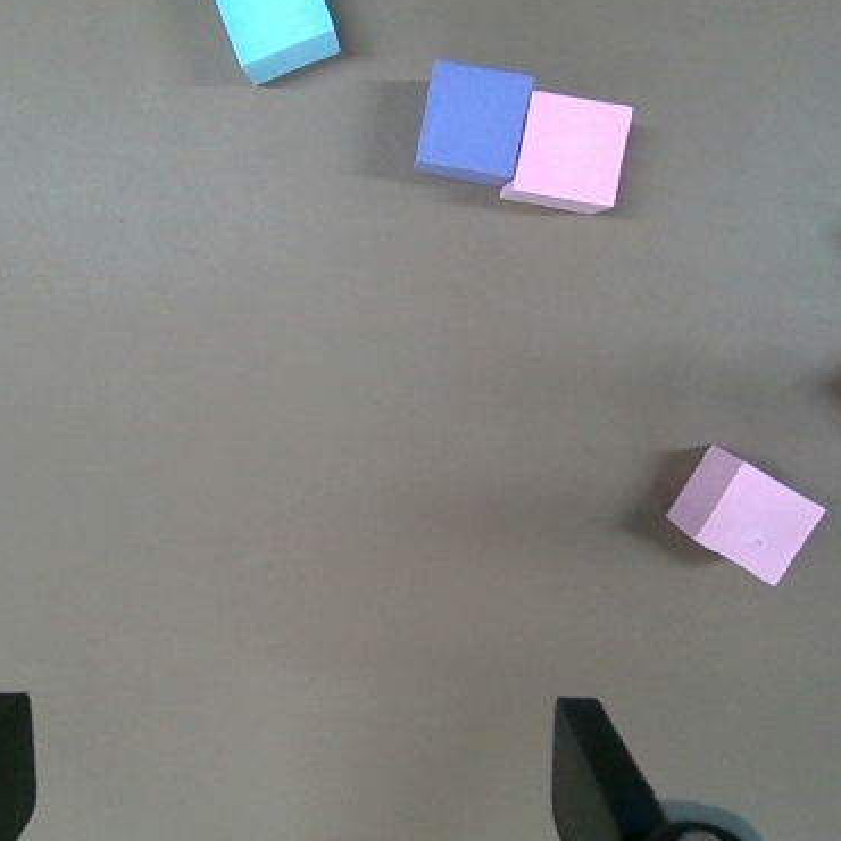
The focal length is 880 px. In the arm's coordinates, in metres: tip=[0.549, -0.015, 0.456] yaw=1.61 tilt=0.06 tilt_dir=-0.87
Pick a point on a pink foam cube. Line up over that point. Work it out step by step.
Pink foam cube: at (571, 160)
Where the gripper would land: (365, 420)
Offset right in the picture ~ 0.130 m
Offset up in the picture ~ 0.165 m
Picture right, in the arm's axes = (cos(yaw), sin(yaw)) = (cos(1.61), sin(1.61)) = (-0.039, 0.999)
Picture up, in the arm's axes = (-sin(yaw), cos(yaw)) = (-0.999, -0.039)
Move = offset right * picture right + offset up * picture up = 0.130 * (-0.039, 0.999) + 0.165 * (-0.999, -0.039) = (-0.170, 0.123) m
Target = tip + move = (0.549, -0.015) + (-0.170, 0.123) = (0.379, 0.108) m
Distance to move = sqrt((-0.170)**2 + 0.123**2) = 0.210 m
Lined up before moving (within 0.02 m)? 0.210 >= 0.02, so no
